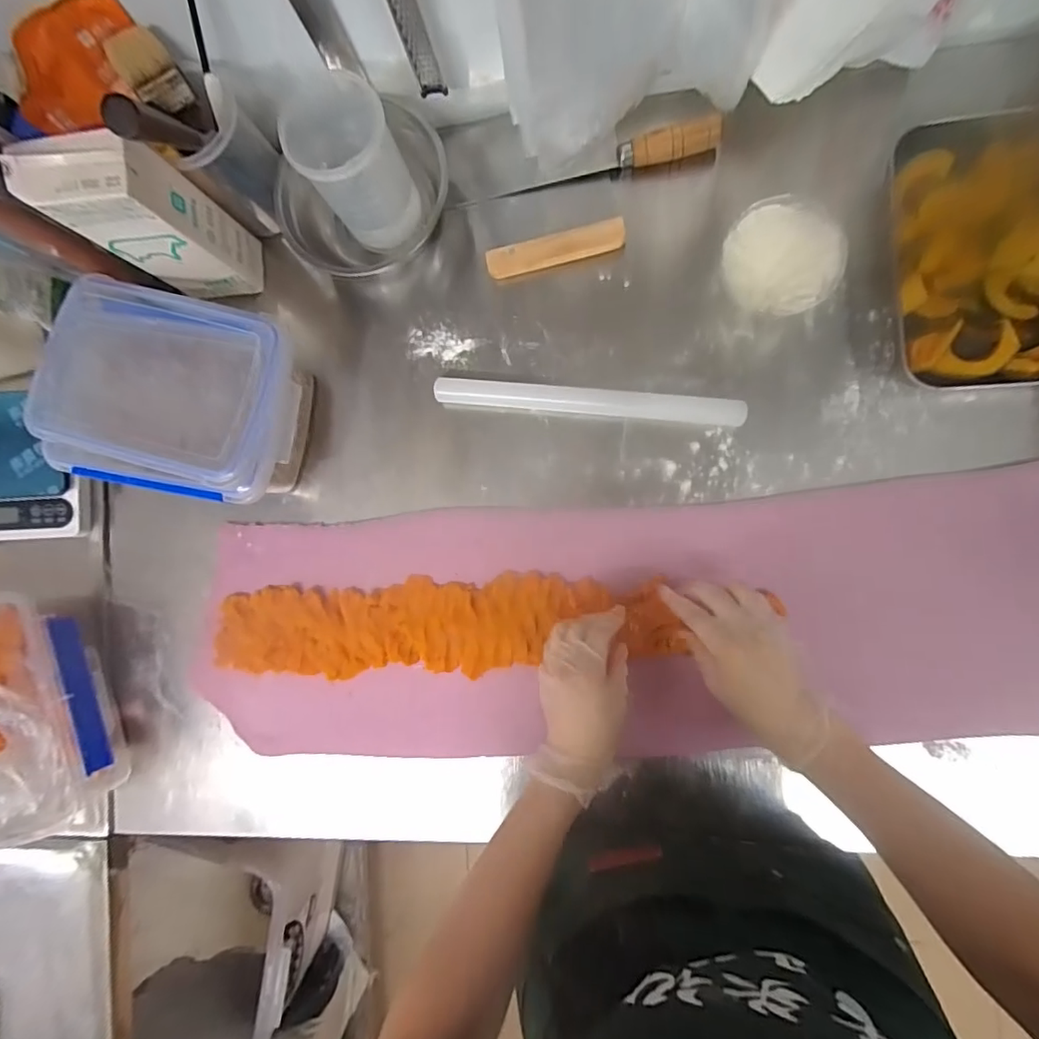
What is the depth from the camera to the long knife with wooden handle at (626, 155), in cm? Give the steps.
Opposite edges: (457, 200), (721, 137)
True size parallel to the image plane: about 29.7 cm
Size in pixels = sqrt((721 - 457)^2 + (200 - 137)^2) = 271 px
Focal length: about 530 px
Distance = focal length * true size / size in pixels = 530 * 29.7 / 271 = 58.1 cm
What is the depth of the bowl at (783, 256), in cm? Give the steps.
Opposite edges: (720, 256), (847, 256)
True size parallel to the image plane: about 12.4 cm
Size in pixels = 847 - 720 = 127 px
Distance = focal length * true size / size in pixels = 530 * 12.4 / 127 = 51.7 cm
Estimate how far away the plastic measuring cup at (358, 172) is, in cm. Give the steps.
Opposite edges: (316, 74), (389, 249)
True size parallel to the image plane: about 19.4 cm
Size in pixels = sqrt((389 - 316)^2 + (249 - 74)^2) = 190 px
Distance = focal length * true size / size in pixels = 530 * 19.4 / 190 = 54.1 cm
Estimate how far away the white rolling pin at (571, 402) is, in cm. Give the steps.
Opposite edges: (432, 391), (747, 415)
True size parallel to the image plane: about 33.9 cm
Size in pixels = sqrt((747 - 432)^2 + (415 - 391)^2) = 316 px
Distance = focal length * true size / size in pixels = 530 * 33.9 / 316 = 56.9 cm
